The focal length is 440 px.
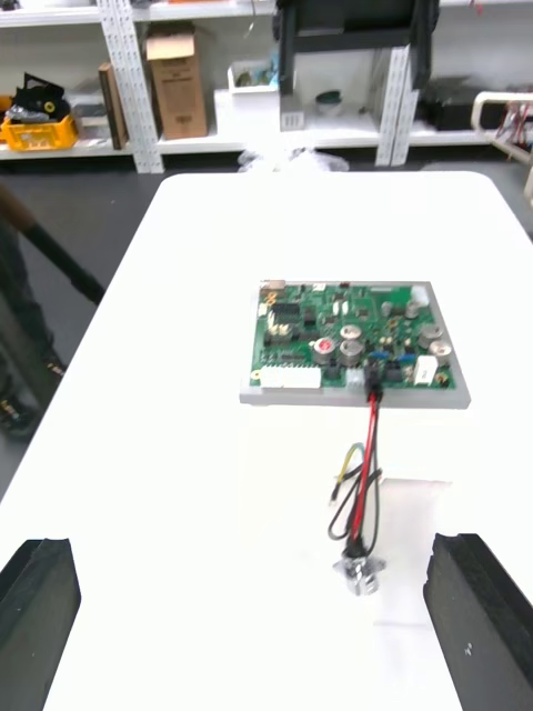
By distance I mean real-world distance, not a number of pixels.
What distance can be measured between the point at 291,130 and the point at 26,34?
1510mm

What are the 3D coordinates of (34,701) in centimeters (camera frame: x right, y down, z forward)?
(-4.2, 6.4, 7.9)

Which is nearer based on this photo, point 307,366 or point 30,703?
point 30,703

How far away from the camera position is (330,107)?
2.56 metres

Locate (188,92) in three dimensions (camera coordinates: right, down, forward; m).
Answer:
(-0.400, -1.404, 2.320)

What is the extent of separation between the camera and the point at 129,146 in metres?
2.46

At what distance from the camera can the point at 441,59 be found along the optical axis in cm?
243.1

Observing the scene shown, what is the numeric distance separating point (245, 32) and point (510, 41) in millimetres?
1441

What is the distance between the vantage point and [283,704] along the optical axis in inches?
13.33

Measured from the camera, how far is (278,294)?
1.537 feet

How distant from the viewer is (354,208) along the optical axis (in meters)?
0.84

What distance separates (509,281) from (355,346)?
41.0 cm

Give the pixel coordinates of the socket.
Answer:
[362,574]

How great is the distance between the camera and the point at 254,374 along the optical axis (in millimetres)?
393

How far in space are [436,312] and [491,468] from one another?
166 millimetres

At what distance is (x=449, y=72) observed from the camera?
97.51 inches

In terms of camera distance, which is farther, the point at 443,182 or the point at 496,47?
the point at 496,47

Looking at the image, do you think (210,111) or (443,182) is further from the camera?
(210,111)
